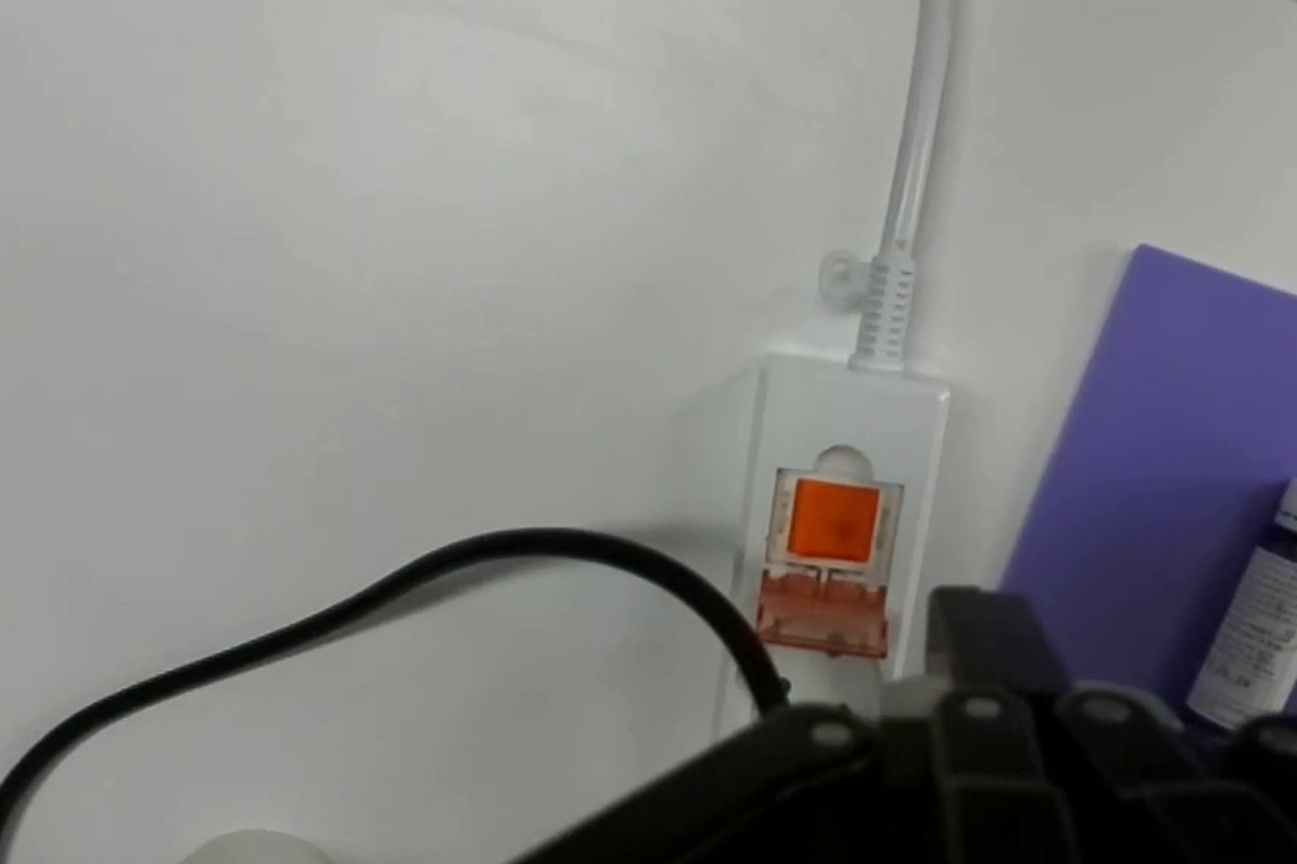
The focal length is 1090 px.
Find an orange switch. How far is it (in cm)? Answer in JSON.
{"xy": [837, 508], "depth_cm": 28.2}
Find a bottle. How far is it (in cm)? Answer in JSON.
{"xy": [1294, 571], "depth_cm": 29.9}
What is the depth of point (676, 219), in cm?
30.1
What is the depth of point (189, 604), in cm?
33.0
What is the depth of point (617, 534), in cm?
32.2
